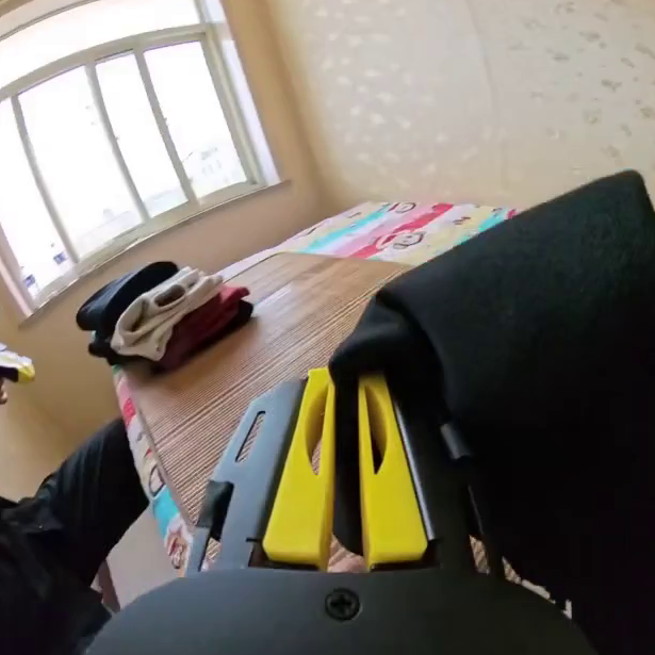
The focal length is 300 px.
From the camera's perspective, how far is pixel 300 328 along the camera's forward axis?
81.6 centimetres

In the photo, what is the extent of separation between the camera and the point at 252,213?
2.257m

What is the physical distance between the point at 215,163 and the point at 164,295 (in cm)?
187.7

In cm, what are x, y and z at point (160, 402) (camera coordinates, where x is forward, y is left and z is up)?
(70.6, 44.4, -18.1)

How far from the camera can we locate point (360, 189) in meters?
2.139

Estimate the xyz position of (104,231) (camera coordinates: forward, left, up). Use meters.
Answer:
(1.706, 1.509, 0.705)

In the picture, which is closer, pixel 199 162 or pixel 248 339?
pixel 248 339

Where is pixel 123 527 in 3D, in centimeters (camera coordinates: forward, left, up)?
(52.8, 51.6, -46.2)

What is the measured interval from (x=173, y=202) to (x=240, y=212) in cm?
51.1

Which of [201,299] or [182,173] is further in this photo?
[182,173]

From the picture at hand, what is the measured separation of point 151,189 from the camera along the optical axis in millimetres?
1859

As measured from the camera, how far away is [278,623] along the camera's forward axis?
34mm

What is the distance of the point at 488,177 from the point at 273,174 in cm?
160.8

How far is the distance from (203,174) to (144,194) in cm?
48.4

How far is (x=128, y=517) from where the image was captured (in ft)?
1.809

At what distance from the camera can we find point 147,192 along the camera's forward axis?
1.848 meters

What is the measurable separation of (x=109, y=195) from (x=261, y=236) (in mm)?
1188

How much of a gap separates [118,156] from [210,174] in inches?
28.20

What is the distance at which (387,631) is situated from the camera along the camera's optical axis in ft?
0.106

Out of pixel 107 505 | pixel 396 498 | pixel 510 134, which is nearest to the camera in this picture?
pixel 396 498

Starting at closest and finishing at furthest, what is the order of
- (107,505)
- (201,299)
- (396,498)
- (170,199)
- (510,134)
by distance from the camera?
(396,498) < (107,505) < (201,299) < (510,134) < (170,199)

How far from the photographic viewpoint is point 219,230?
214.9cm
